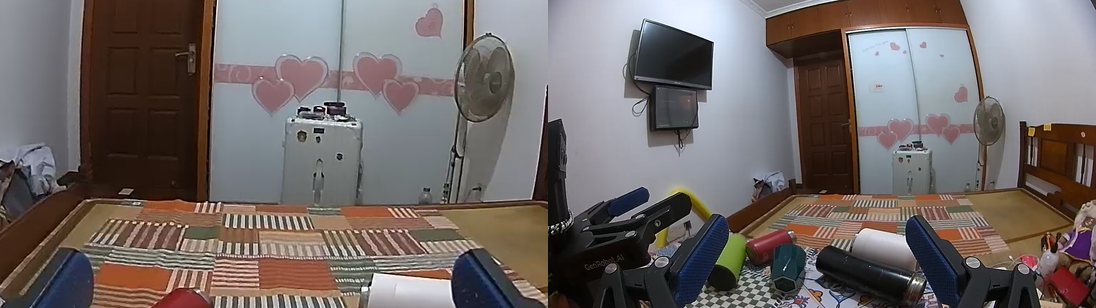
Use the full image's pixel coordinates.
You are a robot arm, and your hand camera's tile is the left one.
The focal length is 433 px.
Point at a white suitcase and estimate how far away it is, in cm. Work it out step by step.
Pixel: (320, 161)
Endpoints: (284, 159), (360, 162)
Apparent size = sqrt((360 - 284)**2 + (162 - 159)**2) = 76 px
Physical size ~ 35.9 cm
Distance = focal length * physical size / apparent size = 433 * 35.9 / 76 = 204.5 cm
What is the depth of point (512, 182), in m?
1.958
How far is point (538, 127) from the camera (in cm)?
176.2
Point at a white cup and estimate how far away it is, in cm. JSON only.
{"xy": [413, 302], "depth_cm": 40.4}
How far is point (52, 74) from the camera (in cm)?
251.8
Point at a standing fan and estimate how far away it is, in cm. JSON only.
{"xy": [483, 91], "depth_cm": 188.5}
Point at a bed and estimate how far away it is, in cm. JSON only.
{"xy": [498, 231], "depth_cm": 132.0}
